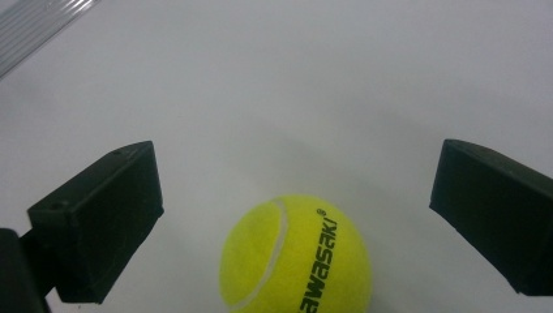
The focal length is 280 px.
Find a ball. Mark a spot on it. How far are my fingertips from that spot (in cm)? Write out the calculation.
Where the fingertips would meet: at (298, 172), depth ≈ 11.2 cm
Ball: at (296, 256), depth ≈ 10.1 cm
Forward = object depth - fingertip depth = 10.1 - 11.2 = -1.1 cm
Right of the fingertips ≈ -0.1 cm
Down from the fingertips ≈ 2.9 cm
Total distance = √(forward² + right² + down²) = √((-1.1)² + (-0.1)² + 2.9²) = 3.1 cm
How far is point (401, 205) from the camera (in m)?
0.163
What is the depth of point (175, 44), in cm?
25.5
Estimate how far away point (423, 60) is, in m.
0.202
